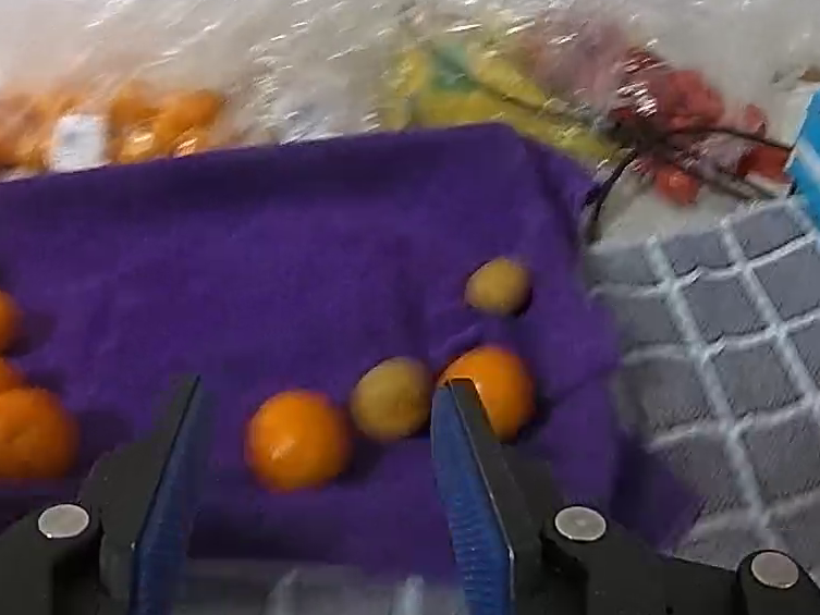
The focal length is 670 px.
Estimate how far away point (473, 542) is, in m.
0.083
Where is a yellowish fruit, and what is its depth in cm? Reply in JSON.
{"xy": [390, 401], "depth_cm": 23.1}
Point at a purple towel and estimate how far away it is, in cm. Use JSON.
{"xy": [256, 273], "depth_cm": 32.7}
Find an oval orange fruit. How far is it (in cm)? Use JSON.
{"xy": [298, 440], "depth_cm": 21.9}
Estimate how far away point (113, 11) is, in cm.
40.7
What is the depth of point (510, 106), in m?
0.351
